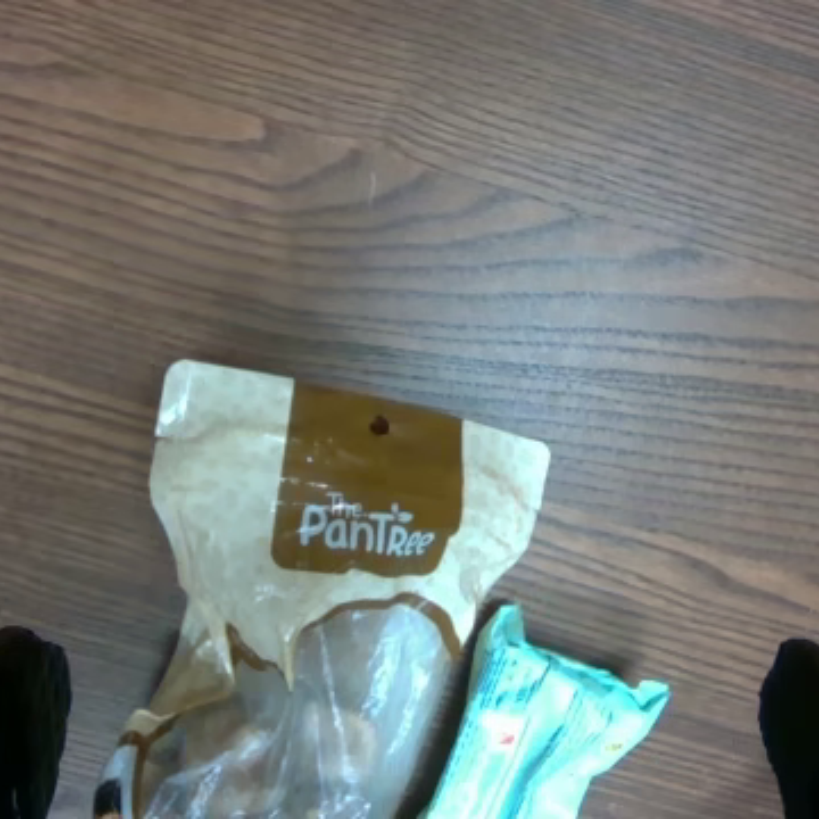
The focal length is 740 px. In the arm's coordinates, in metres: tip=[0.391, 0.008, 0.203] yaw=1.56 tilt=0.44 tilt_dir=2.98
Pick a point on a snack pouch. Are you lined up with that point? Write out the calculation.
Snack pouch: pixel (346, 501)
Going straight down, the gripper lands at: (370, 501)
Error right in the image ~ -0.008 m
Error up in the image ~ 0.000 m
Image right, in the arm's axes = (cos(yaw), sin(yaw)) = (cos(1.56), sin(1.56)) = (0.011, 1.000)
Image up, in the arm's axes = (-sin(yaw), cos(yaw)) = (-1.000, 0.011)
Move = error right * image right + error up * image up = -0.008 * (0.011, 1.000) + 0.000 * (-1.000, 0.011) = (0.000, -0.008) m
Goal = tip + move = (0.391, 0.008) + (0.000, -0.008) = (0.391, 0.000) m
Length of the move = sqrt(0.000**2 + (-0.008)**2) = 0.008 m
Lined up (within 0.02 m)? 0.008 < 0.02, so yes
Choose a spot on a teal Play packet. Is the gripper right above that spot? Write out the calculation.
Teal Play packet: pixel (553, 720)
Going straight down, the gripper lands at: (370, 501)
Error right in the image ~ 0.071 m
Error up in the image ~ -0.085 m
Image right, in the arm's axes = (cos(yaw), sin(yaw)) = (cos(1.56), sin(1.56)) = (0.011, 1.000)
Image up, in the arm's axes = (-sin(yaw), cos(yaw)) = (-1.000, 0.011)
Move = error right * image right + error up * image up = 0.071 * (0.011, 1.000) + (-0.085) * (-1.000, 0.011) = (0.086, 0.070) m
Goal = tip + move = (0.391, 0.008) + (0.086, 0.070) = (0.477, 0.078) m
Length of the move = sqrt(0.086**2 + 0.070**2) = 0.111 m
Lined up (within 0.02 m)? 0.111 >= 0.02, so no
